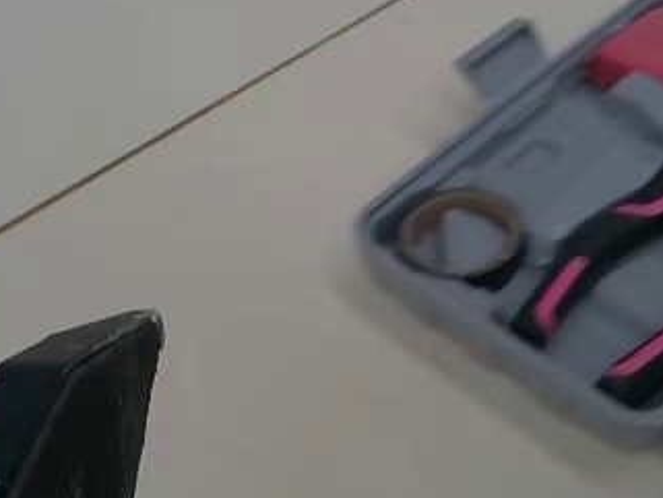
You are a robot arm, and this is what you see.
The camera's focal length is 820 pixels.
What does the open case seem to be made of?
Grey plastic

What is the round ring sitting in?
The corner of the grey case

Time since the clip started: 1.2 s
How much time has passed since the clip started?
1.2 s

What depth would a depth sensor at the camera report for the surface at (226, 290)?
11.2 inches

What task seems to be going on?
Possibly picking or placing tools

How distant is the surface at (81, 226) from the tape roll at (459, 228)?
5.8 inches

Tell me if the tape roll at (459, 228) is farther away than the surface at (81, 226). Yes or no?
no

